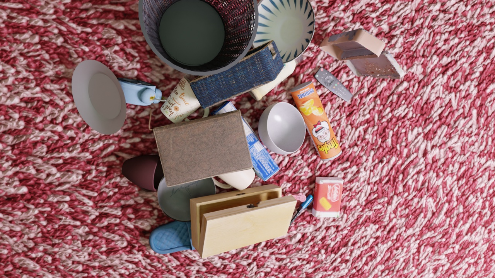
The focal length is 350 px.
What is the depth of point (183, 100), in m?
0.840
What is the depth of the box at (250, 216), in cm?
88.9
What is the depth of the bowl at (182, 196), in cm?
91.0
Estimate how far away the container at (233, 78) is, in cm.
81.5
